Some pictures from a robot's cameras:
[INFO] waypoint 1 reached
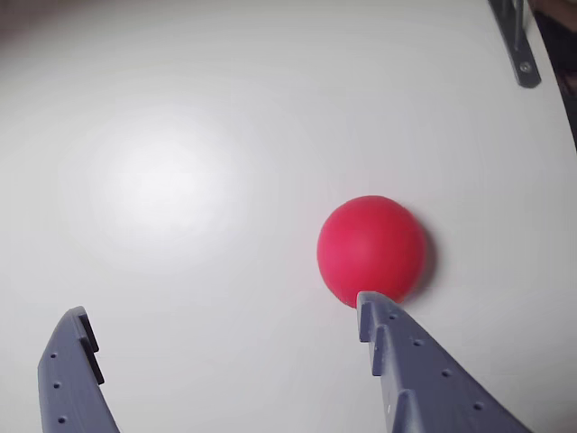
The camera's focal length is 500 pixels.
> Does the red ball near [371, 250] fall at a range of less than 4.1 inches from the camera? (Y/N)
N
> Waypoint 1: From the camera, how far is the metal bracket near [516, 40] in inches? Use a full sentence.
The depth of the metal bracket near [516, 40] is 12.0 inches.
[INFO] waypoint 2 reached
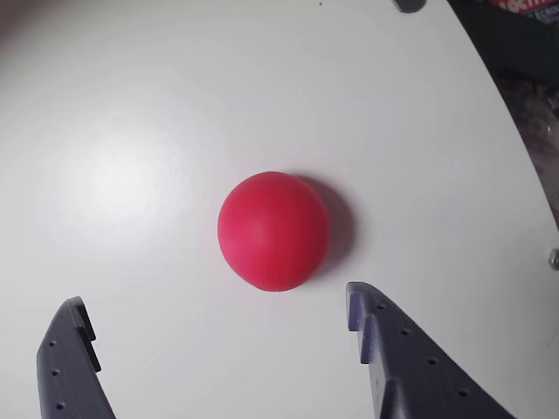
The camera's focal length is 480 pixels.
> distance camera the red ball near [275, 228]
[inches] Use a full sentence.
In this image, the depth of the red ball near [275, 228] is roughly 9.1 inches.
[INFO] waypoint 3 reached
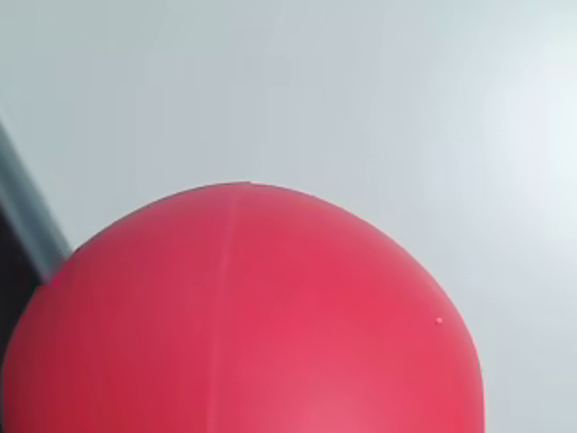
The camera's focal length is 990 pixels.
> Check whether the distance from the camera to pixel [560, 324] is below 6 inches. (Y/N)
N
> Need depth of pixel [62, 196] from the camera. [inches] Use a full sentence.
The range from the camera to pixel [62, 196] is 10.9 inches.
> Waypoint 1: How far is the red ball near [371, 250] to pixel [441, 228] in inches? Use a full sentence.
The red ball near [371, 250] and pixel [441, 228] sit about 3.0 inches from each other.
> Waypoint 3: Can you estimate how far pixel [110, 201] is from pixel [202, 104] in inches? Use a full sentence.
Pixel [202, 104] and pixel [110, 201] sit about 1.5 inches from each other.
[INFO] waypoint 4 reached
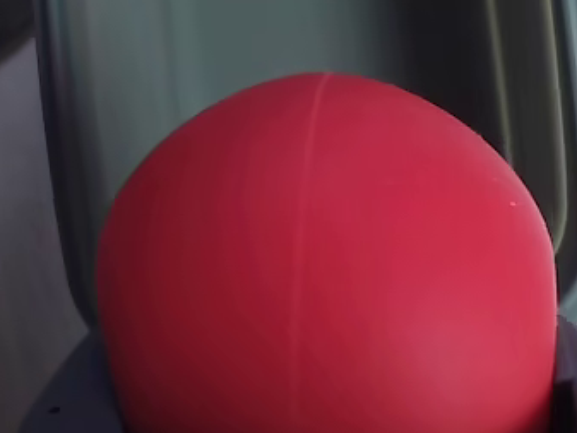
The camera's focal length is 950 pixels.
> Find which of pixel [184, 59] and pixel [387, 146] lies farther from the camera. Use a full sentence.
Of pixel [184, 59] and pixel [387, 146], the one farther from the camera is pixel [184, 59].
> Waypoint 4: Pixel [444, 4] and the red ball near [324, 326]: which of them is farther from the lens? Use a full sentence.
Of pixel [444, 4] and the red ball near [324, 326], the more remote from the camera is pixel [444, 4].
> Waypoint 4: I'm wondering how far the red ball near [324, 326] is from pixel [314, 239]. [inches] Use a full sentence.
The Euclidean distance from pixel [314, 239] to the red ball near [324, 326] measures 0.4 inches.
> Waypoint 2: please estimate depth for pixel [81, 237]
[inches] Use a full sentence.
Looking through the camera, pixel [81, 237] is about 11.0 inches away.
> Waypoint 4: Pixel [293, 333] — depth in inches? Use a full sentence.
Relative to the camera, pixel [293, 333] sits at a depth of 3.9 inches.
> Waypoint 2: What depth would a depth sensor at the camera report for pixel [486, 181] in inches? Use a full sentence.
The camera sees pixel [486, 181] at a depth of 11.3 inches.
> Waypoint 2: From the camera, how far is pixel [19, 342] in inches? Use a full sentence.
The distance between the lens and pixel [19, 342] is 10.9 inches.
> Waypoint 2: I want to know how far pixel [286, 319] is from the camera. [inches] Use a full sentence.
Judging by eye, pixel [286, 319] is 11.2 inches from the camera.
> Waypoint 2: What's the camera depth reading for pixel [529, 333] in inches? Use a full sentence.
The distance between the lens and pixel [529, 333] is 11.4 inches.
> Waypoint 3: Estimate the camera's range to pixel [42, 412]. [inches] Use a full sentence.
The range from the camera to pixel [42, 412] is 4.2 inches.
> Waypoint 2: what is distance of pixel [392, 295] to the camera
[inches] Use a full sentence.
Seen from the camera, pixel [392, 295] lies at a depth of 11.3 inches.
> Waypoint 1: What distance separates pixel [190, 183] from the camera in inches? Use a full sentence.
The camera sees pixel [190, 183] at a depth of 11.9 inches.
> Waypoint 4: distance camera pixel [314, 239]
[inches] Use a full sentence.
From where the picture was taken, pixel [314, 239] is about 3.9 inches away.
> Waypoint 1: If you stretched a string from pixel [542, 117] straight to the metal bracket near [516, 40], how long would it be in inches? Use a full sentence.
Pixel [542, 117] and the metal bracket near [516, 40] are 2.2 inches apart.
